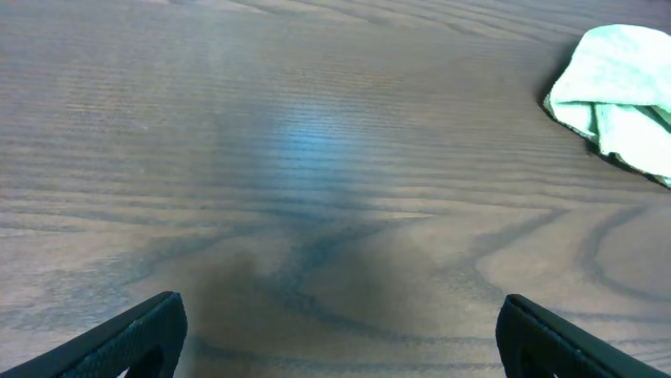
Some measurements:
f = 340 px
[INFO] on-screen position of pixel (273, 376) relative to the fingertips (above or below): below
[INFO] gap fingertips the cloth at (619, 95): 322 millimetres
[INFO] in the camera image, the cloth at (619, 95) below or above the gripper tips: above
